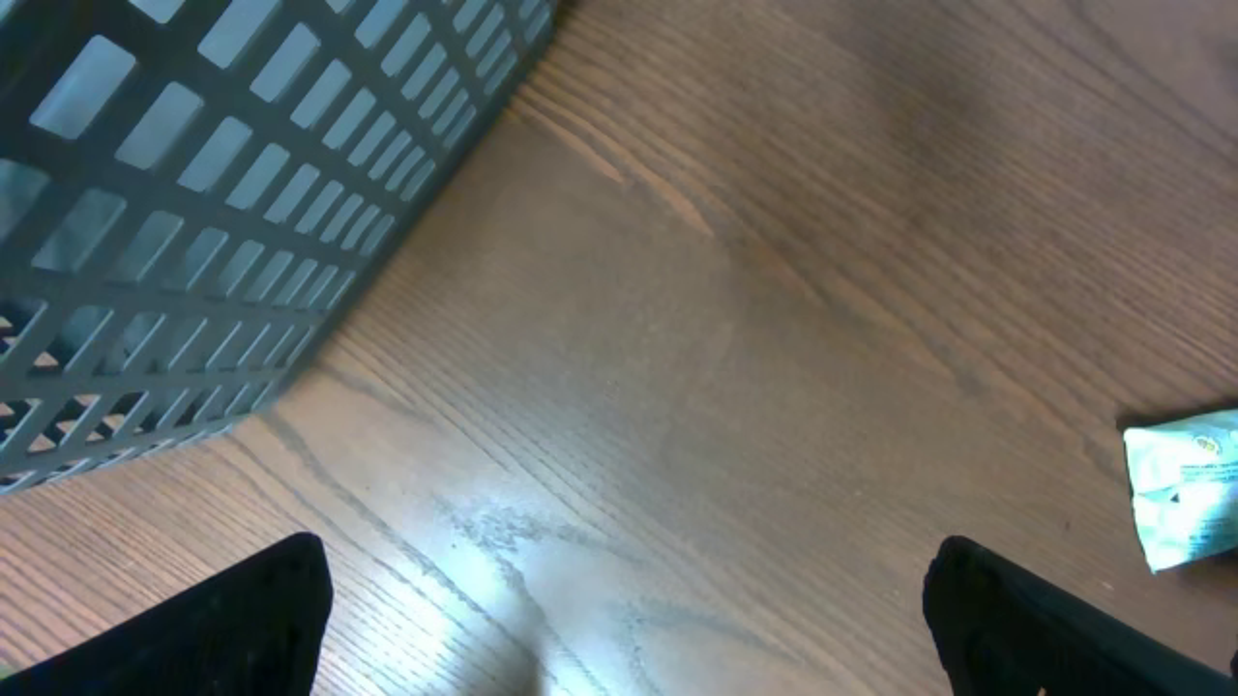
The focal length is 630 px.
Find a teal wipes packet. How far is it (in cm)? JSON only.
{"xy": [1184, 451], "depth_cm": 35.3}
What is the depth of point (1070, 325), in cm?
35.9
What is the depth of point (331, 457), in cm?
37.7
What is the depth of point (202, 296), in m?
0.233
